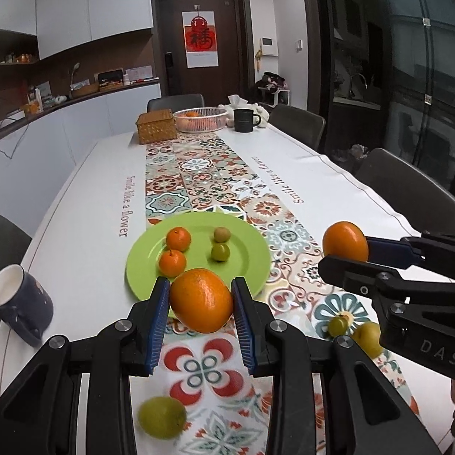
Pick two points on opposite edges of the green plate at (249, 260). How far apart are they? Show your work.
Actual size ≈ 22.2 cm
Opposite edges: (127, 257), (269, 252)
Size in the image = sqrt((269 - 127)^2 + (257 - 252)^2) = 142 px
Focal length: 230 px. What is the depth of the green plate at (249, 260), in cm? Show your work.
Depth = focal length * actual size / size in the image = 230 * 22.2 / 142 = 36.0 cm
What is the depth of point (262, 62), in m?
1.843
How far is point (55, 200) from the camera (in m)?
0.584
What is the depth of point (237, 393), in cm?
19.7
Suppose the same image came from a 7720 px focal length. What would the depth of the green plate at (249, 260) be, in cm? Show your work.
Depth = focal length * actual size / size in the image = 7720 * 22.2 / 142 = 1206.9 cm
